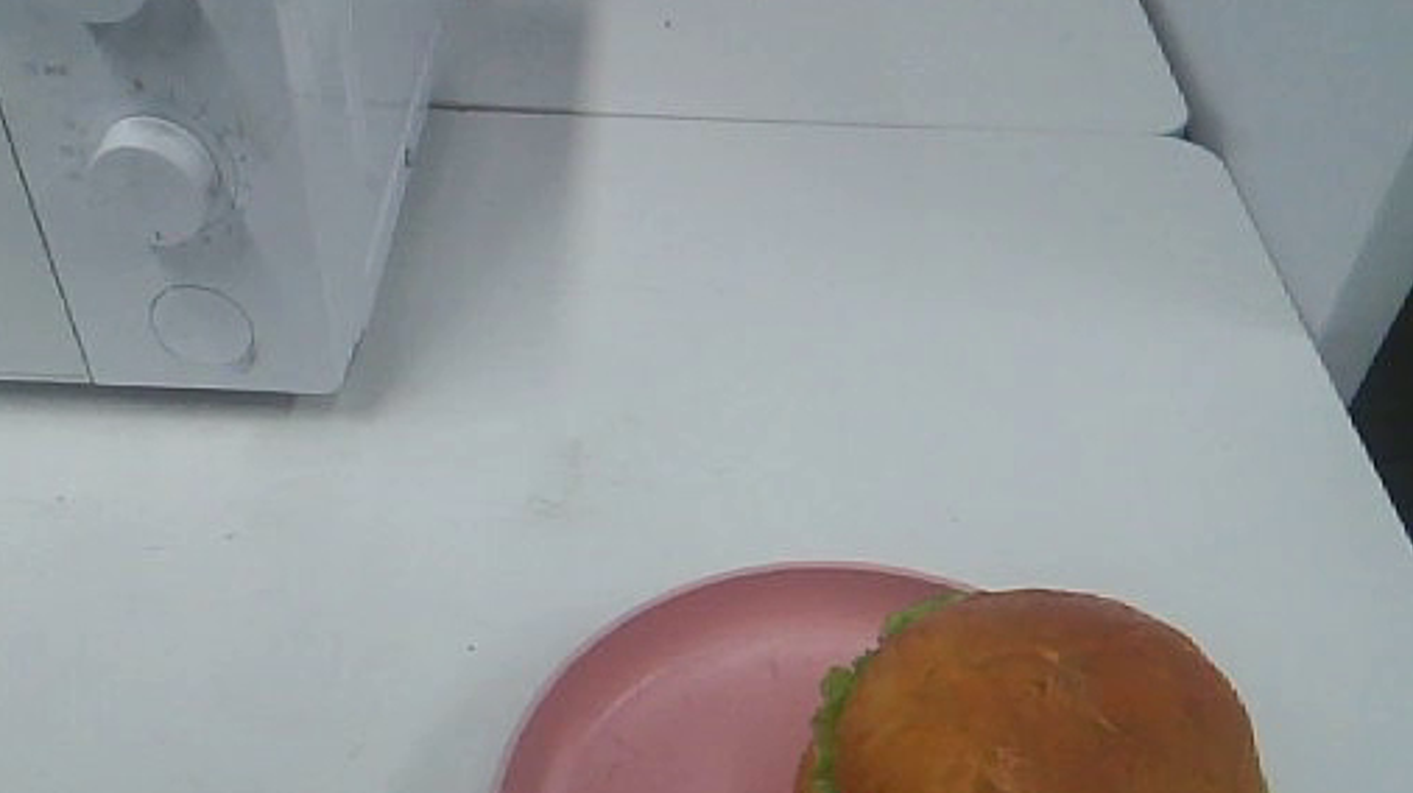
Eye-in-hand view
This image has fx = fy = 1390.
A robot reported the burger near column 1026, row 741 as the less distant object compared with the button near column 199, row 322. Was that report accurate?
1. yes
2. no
1. yes
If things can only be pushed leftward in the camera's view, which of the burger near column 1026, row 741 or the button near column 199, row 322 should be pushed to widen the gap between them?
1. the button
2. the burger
1. the button
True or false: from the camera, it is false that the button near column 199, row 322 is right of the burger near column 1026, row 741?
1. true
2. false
1. true
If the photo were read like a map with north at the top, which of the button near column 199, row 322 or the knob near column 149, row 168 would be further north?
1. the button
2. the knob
2. the knob
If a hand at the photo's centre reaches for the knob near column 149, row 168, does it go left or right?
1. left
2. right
1. left
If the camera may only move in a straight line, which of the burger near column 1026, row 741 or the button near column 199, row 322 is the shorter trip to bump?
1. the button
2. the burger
2. the burger
